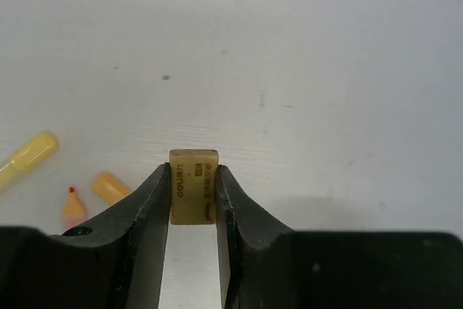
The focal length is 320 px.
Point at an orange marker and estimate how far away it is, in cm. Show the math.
Position in the image: (73, 202)
Edges: (64, 208), (84, 204)
Size in the image = √((84 − 64)² + (208 − 204)²) = 20 px
Real size ≈ 2.1 cm
Distance from the camera = focal length × real size ÷ size in the image = 320 × 2.1 ÷ 20 = 33.6 cm
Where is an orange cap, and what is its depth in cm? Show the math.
Position in the image: (111, 186)
Edges: (102, 198), (118, 179)
Size in the image = √((118 − 102)² + (198 − 179)²) = 25 px
Real size ≈ 2.5 cm
Distance from the camera = focal length × real size ÷ size in the image = 320 × 2.5 ÷ 25 = 32.0 cm
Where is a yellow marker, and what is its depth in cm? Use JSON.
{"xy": [6, 172], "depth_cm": 31.8}
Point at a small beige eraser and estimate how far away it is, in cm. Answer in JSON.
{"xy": [193, 193], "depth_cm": 14.3}
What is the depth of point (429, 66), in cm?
39.3
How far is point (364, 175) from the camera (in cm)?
37.0
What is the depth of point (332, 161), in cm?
36.7
